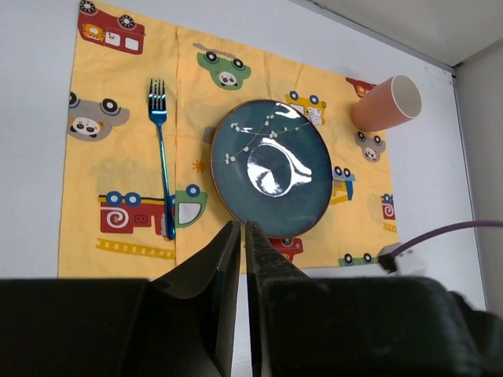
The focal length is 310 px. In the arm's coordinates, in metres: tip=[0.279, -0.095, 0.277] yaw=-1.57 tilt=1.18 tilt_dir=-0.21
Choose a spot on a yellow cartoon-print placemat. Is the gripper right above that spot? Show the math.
Yellow cartoon-print placemat: pixel (112, 212)
Going straight down, the gripper lands at: (151, 252)
Gap right in the picture ≈ -0.048 m
Gap up in the picture ≈ 0.046 m
Picture right, in the arm's axes = (cos(yaw), sin(yaw)) = (cos(-1.57), sin(-1.57)) = (0.001, -1.000)
Picture up, in the arm's axes = (-sin(yaw), cos(yaw)) = (1.000, 0.001)
Move = gap right × picture right + gap up × picture up = -0.048 × (0.001, -1.000) + 0.046 × (1.000, 0.001) = (0.046, 0.048) m
Goal = tip + move = (0.279, -0.095) + (0.046, 0.048) = (0.325, -0.047) m
Distance to move = √(0.046² + 0.048²) = 0.066 m
Lined up (within 0.02 m)? 0.066 ≥ 0.02, so no
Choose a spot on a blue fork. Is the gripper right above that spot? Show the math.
Blue fork: pixel (158, 113)
Going straight down, the gripper lands at: (151, 252)
Gap right in the picture ≈ -0.006 m (as if seen from straight overhead; perspective puts the point's pixel right of the landing spot)
Gap up in the picture ≈ 0.184 m
Picture right, in the arm's axes = (cos(yaw), sin(yaw)) = (cos(-1.57), sin(-1.57)) = (0.001, -1.000)
Picture up, in the arm's axes = (-sin(yaw), cos(yaw)) = (1.000, 0.001)
Move = gap right × picture right + gap up × picture up = -0.006 × (0.001, -1.000) + 0.184 × (1.000, 0.001) = (0.184, 0.006) m
Goal = tip + move = (0.279, -0.095) + (0.184, 0.006) = (0.463, -0.089) m
Distance to move = √(0.184² + 0.006²) = 0.184 m
Lined up (within 0.02 m)? 0.184 ≥ 0.02, so no
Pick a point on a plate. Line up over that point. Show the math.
Plate: pixel (271, 170)
Going straight down, the gripper lands at: (151, 252)
Gap right in the picture ≈ 0.169 m
Gap up in the picture ≈ 0.128 m
Picture right, in the arm's axes = (cos(yaw), sin(yaw)) = (cos(-1.57), sin(-1.57)) = (0.001, -1.000)
Picture up, in the arm's axes = (-sin(yaw), cos(yaw)) = (1.000, 0.001)
Move = gap right × picture right + gap up × picture up = 0.169 × (0.001, -1.000) + 0.128 × (1.000, 0.001) = (0.128, -0.169) m
Goal = tip + move = (0.279, -0.095) + (0.128, -0.169) = (0.407, -0.264) m
Distance to move = √(0.128² + (-0.169)²) = 0.212 m
Lined up before moving (within 0.02 m)? 0.212 ≥ 0.02, so no
